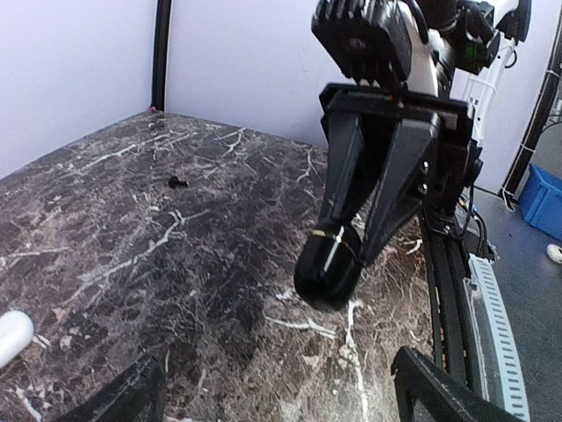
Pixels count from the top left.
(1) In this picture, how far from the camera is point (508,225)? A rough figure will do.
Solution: Estimated at 52cm.
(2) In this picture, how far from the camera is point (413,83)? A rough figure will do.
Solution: Estimated at 15cm.
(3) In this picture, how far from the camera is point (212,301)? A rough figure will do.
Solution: Estimated at 29cm.
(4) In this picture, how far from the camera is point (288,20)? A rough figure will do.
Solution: Estimated at 62cm.
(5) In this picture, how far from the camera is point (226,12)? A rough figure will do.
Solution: Estimated at 65cm.
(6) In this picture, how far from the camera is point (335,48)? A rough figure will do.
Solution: Estimated at 12cm.
